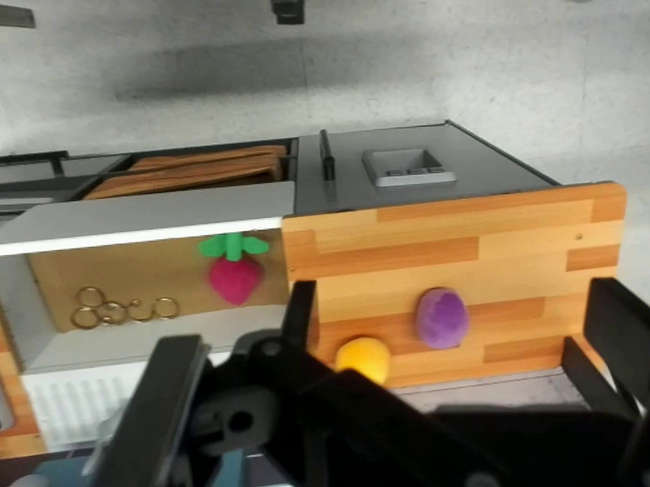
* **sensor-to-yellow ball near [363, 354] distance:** 23 inches
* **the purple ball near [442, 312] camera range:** 22 inches
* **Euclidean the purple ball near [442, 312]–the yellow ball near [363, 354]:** 4 inches
